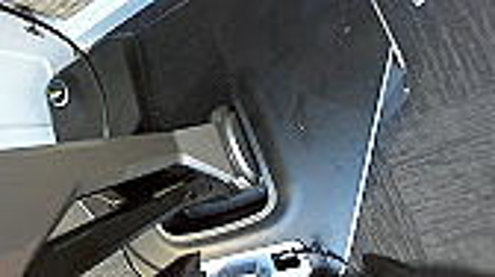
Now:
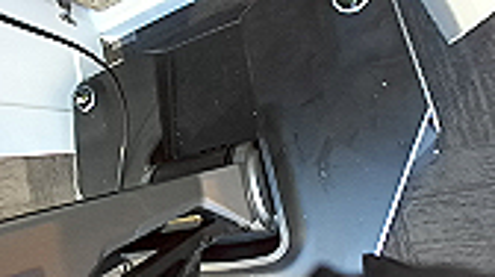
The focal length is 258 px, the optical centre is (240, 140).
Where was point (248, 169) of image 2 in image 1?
[226, 129]
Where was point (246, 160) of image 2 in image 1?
[222, 120]
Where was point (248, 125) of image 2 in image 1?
[224, 93]
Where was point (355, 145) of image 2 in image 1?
[327, 94]
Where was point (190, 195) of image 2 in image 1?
[165, 151]
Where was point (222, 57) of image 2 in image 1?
[189, 31]
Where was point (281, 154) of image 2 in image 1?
[258, 115]
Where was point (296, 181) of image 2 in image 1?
[276, 138]
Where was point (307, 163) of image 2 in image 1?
[285, 120]
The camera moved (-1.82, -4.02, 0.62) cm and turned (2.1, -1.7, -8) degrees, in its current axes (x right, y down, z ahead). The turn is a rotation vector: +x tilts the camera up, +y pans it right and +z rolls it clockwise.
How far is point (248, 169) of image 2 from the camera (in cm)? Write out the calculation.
Same point in image 1: (226, 129)
Lens distortion: small
With the camera's turn undone = (226, 129) rotated by (-2.1, 1.7, 8) degrees = (235, 137)
Shift in y = 137 - 169 = -32 px
Pixels from centre = 137 - 140 = -3 px
Depth = (focal length × move down - pixels from centre × move ahead) / shift = (258 × (-4.02) - (-3) × 0.62) / (-32) = (-1037.16 - (-1.86)) / (-32) = -1035.3 / (-32) = 32.4 cm
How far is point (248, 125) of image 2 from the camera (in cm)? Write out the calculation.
Same point in image 1: (224, 93)
Lens distortion: small
With the camera's turn undone = (224, 93) rotated by (-2.1, 1.7, 8) degrees = (238, 102)
Shift in y = 102 - 125 = -23 px
Pixels from centre = 102 - 140 = -38 px
Depth = (focal length × move down - pixels from centre × move ahead) / shift = (258 × (-4.02) - (-38) × 0.62) / (-23) = (-1037.16 - (-23.56)) / (-23) = -1013.6 / (-23) = 44.1 cm
